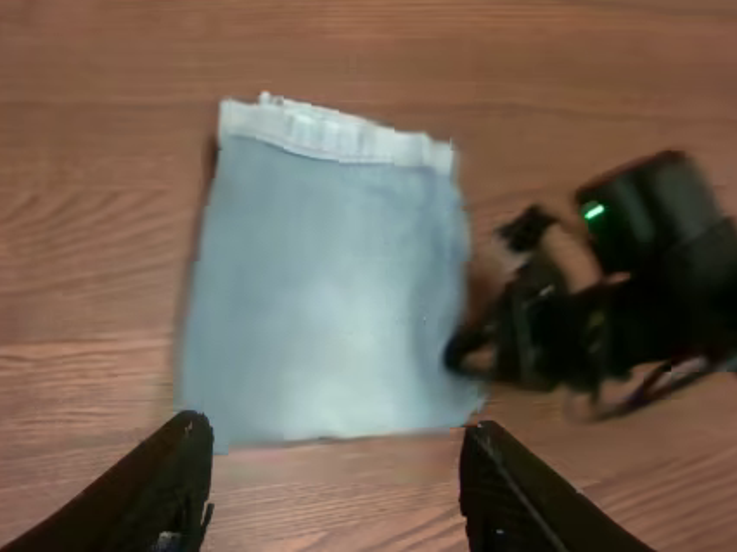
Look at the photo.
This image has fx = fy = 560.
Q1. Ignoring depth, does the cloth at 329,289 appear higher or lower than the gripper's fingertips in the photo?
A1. higher

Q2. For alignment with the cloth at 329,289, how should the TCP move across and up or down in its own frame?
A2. 11 millimetres to the left, 176 millimetres down

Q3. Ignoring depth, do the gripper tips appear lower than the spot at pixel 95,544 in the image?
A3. no

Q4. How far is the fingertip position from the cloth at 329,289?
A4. roughly 385 millimetres

